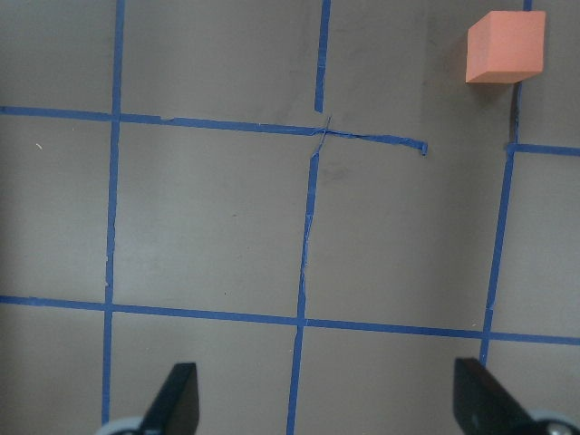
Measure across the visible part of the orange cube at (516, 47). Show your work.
Physical span ~ 7.8 cm
Edge pixels: (468, 47), (543, 47)
Span in pixels = 543 - 468 = 75 px
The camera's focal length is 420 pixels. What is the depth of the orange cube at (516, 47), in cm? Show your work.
Depth = focal length * physical span / span in pixels = 420 * 7.8 / 75 = 43.7 cm
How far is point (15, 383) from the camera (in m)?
0.55
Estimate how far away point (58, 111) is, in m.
0.51
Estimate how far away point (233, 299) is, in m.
0.54
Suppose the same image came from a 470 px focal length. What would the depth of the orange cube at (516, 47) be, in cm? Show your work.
Depth = focal length * physical span / span in pixels = 470 * 7.8 / 75 = 48.9 cm
